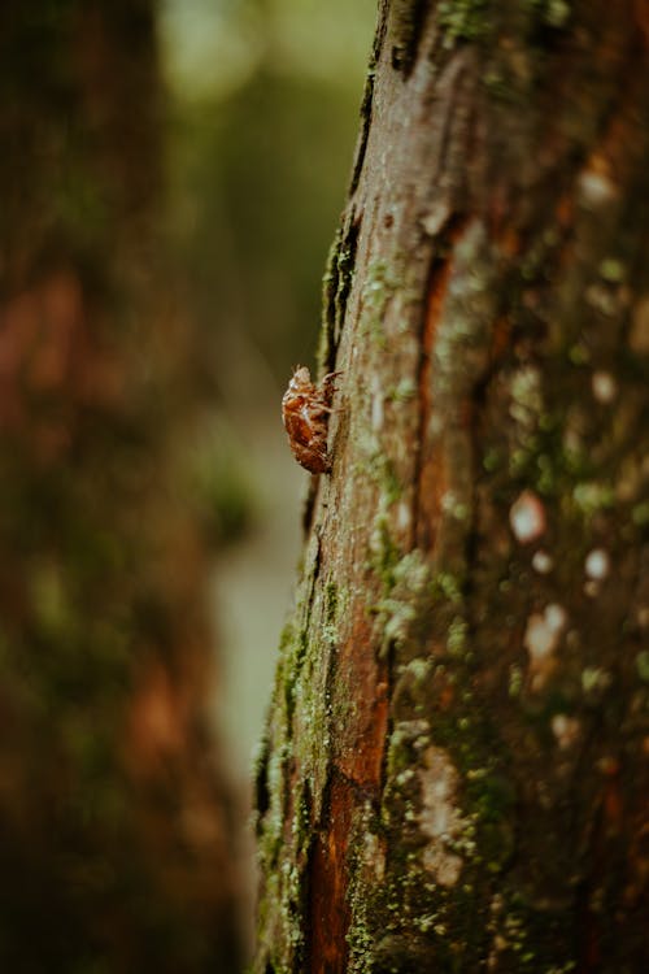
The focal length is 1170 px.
the spot at pixel <610, 717> depth (from camera): 0.24 m
the spot at pixel <610, 717> distance from the brown insect shell at <308, 418>: 0.10 m
camera-to-spot at pixel <362, 459> distance: 0.27 m
deeper of the spot at pixel <569, 225> and the brown insect shell: the brown insect shell
the spot at pixel <409, 359> observed depth: 0.25 m
distance from the spot at pixel <409, 359> to the spot at pixel <569, 225>: 0.04 m
